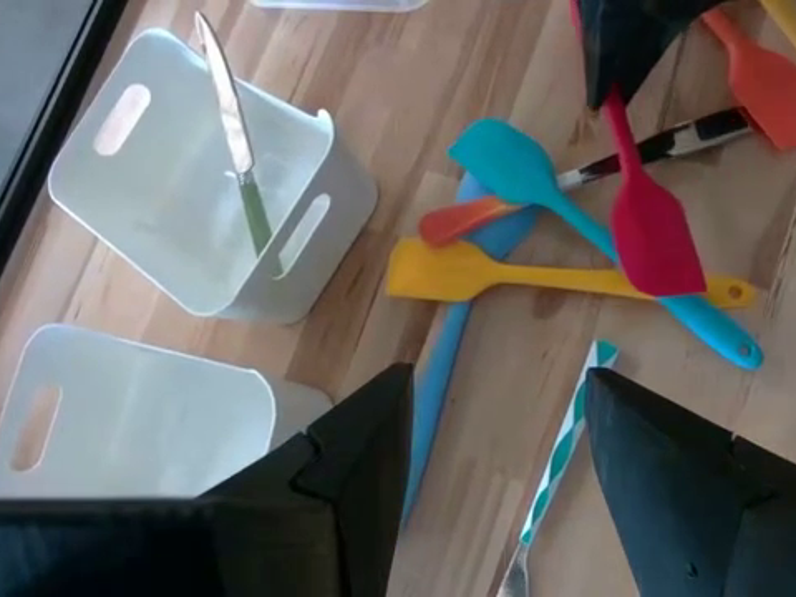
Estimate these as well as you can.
In image terms, is the red spatula at (654, 241) left of the end effector? Answer in JSON.
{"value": false}
Per the end effector's camera, does it need to go up or down to point at the green-handled knife at (236, 141)? Answer in JSON.
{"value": "up"}
how much further does the gripper need to advance to be level with the long light-blue utensil at (430, 398)
Use centimeters. Answer in JSON.
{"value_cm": 19.0}
Based on this wrist cam shot, is the green-handled knife at (236, 141) left of where the TCP is now? Answer in JSON.
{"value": true}
What forward advance puts the fingertips level with the blue spatula at (529, 166)? Use centimeters. Answer in JSON.
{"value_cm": 22.7}
Before approaching the blue spatula at (529, 166), how far must I move horizontally and vertically to be lined up? Use centimeters. Answer in JSON. Positive means right and down.
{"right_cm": 3.8, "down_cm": -2.3}
